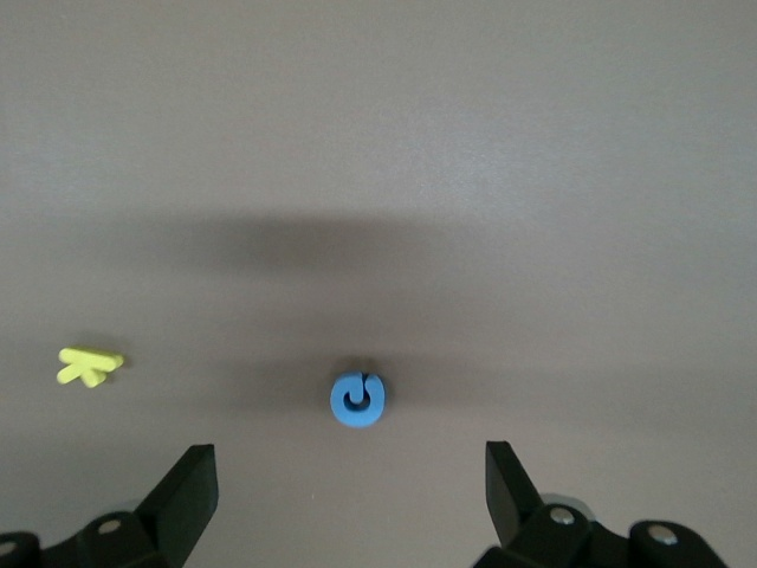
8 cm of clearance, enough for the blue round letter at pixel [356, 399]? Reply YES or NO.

YES.

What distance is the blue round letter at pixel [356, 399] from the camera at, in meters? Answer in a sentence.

In this image, the depth of the blue round letter at pixel [356, 399] is roughly 0.265 m.

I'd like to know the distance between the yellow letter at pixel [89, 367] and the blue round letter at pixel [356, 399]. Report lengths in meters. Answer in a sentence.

In the real scene, the yellow letter at pixel [89, 367] and the blue round letter at pixel [356, 399] are separated by 0.158 m, point to point.

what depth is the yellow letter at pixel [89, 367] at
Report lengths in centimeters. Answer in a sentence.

Relative to the camera, the yellow letter at pixel [89, 367] sits at a depth of 26.6 cm.

